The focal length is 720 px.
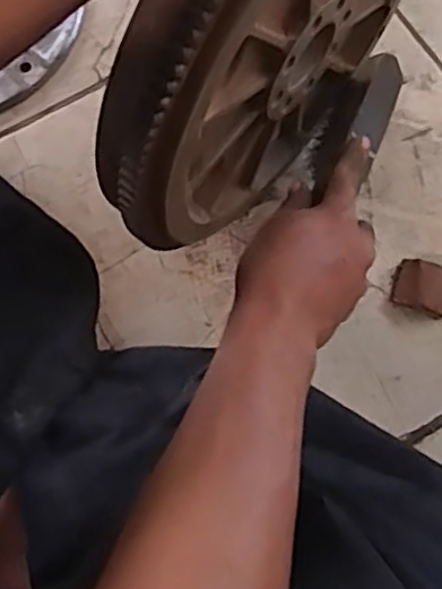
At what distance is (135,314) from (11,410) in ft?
0.514

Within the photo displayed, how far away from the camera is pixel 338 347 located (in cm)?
58.7

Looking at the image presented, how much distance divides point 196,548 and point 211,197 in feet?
0.802

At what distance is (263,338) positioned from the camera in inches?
15.91

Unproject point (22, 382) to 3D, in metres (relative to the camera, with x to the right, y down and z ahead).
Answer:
(-0.125, 0.054, 0.472)

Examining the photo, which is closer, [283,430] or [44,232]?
[283,430]

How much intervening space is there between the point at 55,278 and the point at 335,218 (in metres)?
0.195

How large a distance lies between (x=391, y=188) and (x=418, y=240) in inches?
2.03

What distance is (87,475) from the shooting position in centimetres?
42.9

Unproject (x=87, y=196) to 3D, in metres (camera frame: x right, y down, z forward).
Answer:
(-0.115, -0.086, 0.628)

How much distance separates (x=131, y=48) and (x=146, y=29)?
0.041 feet

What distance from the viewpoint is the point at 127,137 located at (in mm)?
368

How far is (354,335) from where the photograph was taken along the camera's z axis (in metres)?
0.587

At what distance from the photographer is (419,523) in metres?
0.364

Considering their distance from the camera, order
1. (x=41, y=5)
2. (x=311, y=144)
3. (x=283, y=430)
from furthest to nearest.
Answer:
(x=311, y=144) → (x=283, y=430) → (x=41, y=5)

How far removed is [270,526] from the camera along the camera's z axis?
0.342m

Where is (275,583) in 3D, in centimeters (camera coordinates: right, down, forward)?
(2.4, 12.5, 33.0)

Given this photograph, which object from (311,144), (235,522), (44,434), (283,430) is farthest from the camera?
(311,144)

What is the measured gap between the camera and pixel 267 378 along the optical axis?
0.389 m

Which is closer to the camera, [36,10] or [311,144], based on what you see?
[36,10]

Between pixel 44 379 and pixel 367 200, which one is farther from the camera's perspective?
pixel 367 200

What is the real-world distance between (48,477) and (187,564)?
5.85 inches

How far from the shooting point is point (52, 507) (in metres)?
0.431
